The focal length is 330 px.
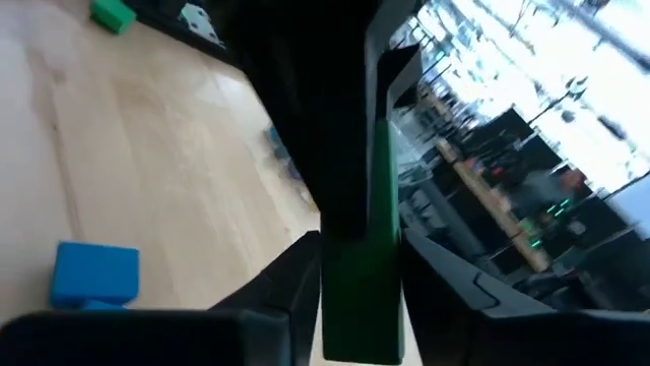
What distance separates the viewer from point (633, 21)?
2.677m

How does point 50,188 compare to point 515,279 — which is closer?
point 50,188

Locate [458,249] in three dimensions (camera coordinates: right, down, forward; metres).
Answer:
(1.022, 0.515, 2.587)

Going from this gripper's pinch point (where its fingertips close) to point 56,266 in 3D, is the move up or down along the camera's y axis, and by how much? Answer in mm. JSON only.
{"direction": "down", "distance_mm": 21}

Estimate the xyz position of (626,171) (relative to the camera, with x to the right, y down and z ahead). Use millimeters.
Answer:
(2274, -99, 2491)

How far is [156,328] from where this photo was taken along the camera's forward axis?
0.117 ft

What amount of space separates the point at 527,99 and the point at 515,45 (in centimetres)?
58.9

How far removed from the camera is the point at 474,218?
103.00 inches

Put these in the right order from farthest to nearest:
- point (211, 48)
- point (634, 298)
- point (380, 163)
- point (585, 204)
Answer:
point (585, 204) → point (634, 298) → point (211, 48) → point (380, 163)

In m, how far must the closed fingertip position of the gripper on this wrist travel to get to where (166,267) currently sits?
0.168

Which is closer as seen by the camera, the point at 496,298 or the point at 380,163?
the point at 496,298

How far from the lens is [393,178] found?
0.100 meters

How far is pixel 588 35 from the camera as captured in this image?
9.246ft

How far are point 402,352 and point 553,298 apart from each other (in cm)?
303.3

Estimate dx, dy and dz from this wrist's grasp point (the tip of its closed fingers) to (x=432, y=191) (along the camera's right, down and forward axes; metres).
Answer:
(0.868, 0.045, 2.693)

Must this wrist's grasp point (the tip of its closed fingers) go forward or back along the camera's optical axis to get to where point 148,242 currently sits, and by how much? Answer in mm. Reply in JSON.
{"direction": "forward", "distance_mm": 113}

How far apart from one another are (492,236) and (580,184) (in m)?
0.819

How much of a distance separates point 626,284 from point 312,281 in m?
3.132

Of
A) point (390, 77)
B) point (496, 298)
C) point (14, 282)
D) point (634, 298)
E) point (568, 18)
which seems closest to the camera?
point (496, 298)

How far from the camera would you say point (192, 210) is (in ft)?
0.881

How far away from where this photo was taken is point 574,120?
9.020 ft

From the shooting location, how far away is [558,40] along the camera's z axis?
9.658ft

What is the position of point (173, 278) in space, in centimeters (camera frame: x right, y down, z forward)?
(-10.4, 6.3, 21.9)

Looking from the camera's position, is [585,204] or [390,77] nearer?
[390,77]

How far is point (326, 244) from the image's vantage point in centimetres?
9.7

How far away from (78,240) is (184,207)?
81 millimetres

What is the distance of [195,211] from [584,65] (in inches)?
140.43
